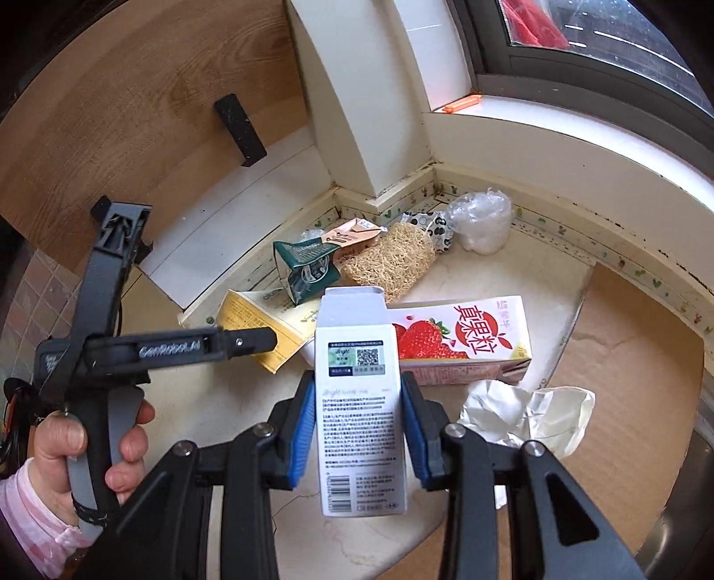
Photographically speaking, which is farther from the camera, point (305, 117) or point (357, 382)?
point (305, 117)

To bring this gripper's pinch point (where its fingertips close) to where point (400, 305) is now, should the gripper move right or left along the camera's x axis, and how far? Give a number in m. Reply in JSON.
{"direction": "right", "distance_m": 0.029}

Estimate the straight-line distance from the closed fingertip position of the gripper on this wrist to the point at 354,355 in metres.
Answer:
0.022

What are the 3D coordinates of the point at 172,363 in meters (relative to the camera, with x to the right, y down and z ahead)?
(-0.095, 0.029, 0.115)

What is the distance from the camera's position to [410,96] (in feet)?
0.772

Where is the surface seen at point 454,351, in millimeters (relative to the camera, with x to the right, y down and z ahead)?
(60, 28, 161)

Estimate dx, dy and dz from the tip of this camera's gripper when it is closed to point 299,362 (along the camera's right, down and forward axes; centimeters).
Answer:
(-5.4, 1.4, 11.1)

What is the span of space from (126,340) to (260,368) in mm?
164

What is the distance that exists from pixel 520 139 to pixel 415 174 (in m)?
0.137

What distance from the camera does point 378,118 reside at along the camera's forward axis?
236mm

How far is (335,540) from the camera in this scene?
13.9 cm

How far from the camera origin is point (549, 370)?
0.520ft

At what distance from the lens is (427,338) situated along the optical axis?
174 millimetres

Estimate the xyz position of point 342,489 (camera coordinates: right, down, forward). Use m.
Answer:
(-0.007, 0.076, 0.096)

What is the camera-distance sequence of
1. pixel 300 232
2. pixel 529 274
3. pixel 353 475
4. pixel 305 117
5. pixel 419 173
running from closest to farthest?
pixel 353 475, pixel 529 274, pixel 305 117, pixel 419 173, pixel 300 232

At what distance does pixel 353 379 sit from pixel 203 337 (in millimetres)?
87

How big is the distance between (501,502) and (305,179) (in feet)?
1.205

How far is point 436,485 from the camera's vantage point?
0.065 metres

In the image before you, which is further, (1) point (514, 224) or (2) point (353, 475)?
(1) point (514, 224)

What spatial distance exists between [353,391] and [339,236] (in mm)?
178

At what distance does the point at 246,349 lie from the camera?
162mm

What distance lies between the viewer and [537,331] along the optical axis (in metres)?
0.181

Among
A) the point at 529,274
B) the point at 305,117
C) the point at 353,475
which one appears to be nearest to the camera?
the point at 353,475

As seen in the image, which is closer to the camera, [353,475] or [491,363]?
[353,475]

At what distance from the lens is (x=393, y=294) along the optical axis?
0.220 m

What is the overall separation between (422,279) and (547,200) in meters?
0.156

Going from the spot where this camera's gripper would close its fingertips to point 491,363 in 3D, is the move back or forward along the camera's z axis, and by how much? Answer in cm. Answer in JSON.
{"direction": "forward", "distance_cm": 2.1}
